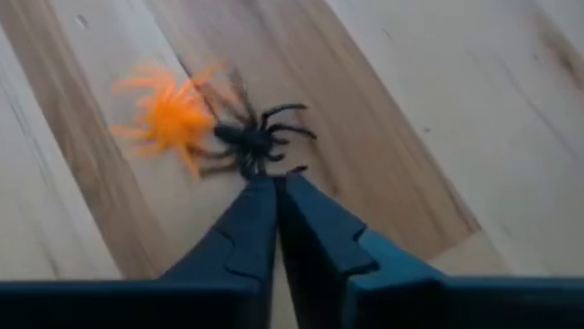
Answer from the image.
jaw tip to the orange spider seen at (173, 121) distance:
34 mm
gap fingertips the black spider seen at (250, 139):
17 mm
